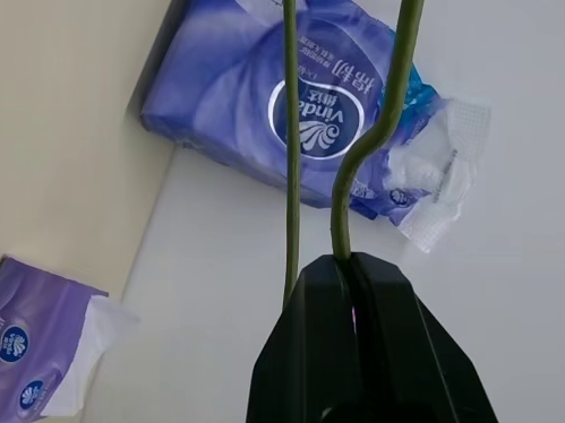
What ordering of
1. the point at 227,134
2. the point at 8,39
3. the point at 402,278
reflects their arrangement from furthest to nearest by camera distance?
the point at 227,134 → the point at 8,39 → the point at 402,278

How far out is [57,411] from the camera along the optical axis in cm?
38.6

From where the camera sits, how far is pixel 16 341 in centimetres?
34.9

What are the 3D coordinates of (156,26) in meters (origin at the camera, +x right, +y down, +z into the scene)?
(-0.134, -0.198, 0.490)

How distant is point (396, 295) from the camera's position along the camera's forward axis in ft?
0.247

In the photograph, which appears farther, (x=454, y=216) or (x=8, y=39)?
(x=454, y=216)

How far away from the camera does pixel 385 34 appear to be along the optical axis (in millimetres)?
583

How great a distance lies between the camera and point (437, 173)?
0.648m

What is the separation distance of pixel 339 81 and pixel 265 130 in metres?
0.119

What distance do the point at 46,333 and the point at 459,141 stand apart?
1.880 feet

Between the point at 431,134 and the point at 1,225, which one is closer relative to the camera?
the point at 1,225

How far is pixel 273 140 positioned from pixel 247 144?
0.033m

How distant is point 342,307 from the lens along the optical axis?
0.073 metres

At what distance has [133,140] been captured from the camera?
537mm

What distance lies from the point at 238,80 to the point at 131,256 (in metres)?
0.313

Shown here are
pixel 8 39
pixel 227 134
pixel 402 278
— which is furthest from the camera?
pixel 227 134

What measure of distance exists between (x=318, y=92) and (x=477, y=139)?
0.269 m

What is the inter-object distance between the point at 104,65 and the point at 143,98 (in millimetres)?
102

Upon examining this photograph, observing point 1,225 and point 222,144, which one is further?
point 222,144

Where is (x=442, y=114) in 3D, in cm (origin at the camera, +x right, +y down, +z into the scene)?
(23.6, -14.2, 65.3)

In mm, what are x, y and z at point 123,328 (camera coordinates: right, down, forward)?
(-150, 112, 429)

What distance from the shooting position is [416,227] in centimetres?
62.1

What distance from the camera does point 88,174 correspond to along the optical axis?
18.15 inches
